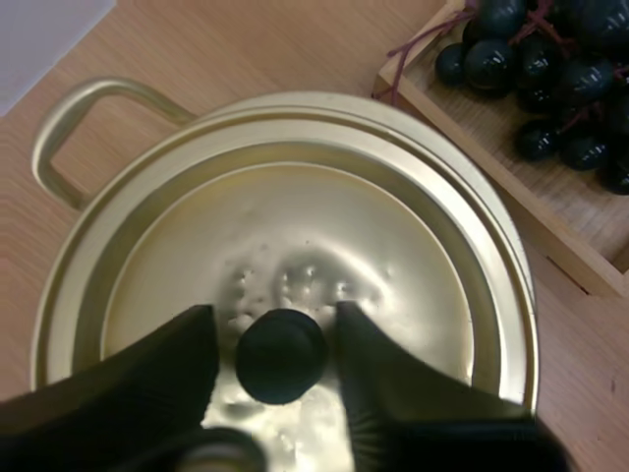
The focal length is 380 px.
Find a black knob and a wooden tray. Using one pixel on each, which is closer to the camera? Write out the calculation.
Black knob: at (282, 349), depth: about 10.6 cm
Wooden tray: at (573, 221), depth: about 19.8 cm
Comparison: 10.6 < 19.8
Answer: black knob
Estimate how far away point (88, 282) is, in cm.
13.4
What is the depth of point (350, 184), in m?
0.143
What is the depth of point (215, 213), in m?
0.141
